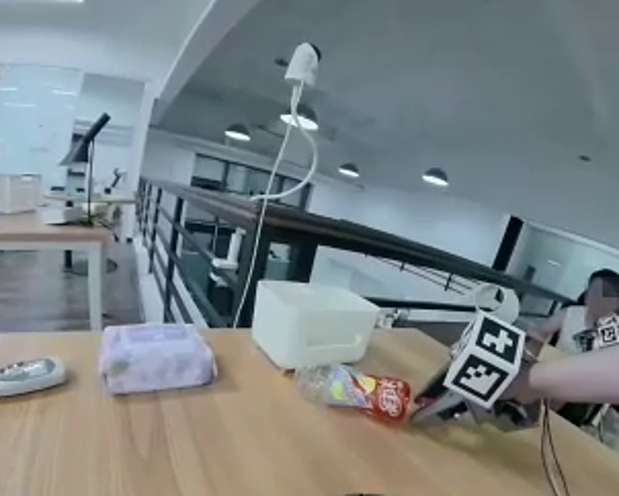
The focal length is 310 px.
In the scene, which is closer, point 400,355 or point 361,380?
point 361,380

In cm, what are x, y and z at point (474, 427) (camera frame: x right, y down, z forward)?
(28.6, 30.0, 42.1)

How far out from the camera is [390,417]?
1.313 feet

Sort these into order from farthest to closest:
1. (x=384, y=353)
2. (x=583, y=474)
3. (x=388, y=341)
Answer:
(x=388, y=341), (x=384, y=353), (x=583, y=474)

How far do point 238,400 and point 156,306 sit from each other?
2.003 meters

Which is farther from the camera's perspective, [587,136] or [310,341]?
[587,136]

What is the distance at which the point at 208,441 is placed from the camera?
0.304m

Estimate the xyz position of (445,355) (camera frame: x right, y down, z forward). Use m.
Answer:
(0.374, 0.283, 0.754)

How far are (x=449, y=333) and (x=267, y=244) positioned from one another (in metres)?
0.713

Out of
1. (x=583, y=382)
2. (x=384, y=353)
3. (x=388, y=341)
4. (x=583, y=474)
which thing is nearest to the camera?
(x=583, y=382)

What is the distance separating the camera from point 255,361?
51.0 cm

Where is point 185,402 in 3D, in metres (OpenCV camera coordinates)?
(-0.171, 0.193, 0.365)

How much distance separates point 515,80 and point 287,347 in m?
4.064

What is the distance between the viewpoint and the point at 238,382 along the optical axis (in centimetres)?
44.0

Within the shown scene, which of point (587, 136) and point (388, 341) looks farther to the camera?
point (587, 136)

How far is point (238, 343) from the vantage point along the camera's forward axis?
568 millimetres

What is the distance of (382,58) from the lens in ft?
12.174

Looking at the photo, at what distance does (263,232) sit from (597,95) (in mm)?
3935

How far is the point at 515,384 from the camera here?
0.304 m

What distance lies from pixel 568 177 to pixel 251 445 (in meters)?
5.593

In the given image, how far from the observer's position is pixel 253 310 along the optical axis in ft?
2.658

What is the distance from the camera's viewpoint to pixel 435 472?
0.988ft

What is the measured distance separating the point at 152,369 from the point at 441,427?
17.52 inches
